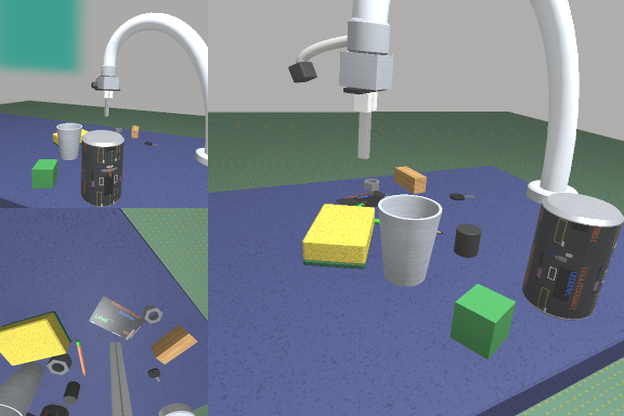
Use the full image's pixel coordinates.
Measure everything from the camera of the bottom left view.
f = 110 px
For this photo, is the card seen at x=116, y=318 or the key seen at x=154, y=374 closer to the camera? card
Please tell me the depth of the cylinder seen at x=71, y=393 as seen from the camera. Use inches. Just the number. 9.7
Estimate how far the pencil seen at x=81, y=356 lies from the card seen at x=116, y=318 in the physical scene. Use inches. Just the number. 4.2
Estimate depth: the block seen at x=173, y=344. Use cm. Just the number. 18.2
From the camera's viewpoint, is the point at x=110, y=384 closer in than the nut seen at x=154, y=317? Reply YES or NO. NO
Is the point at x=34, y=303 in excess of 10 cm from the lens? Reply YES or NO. YES
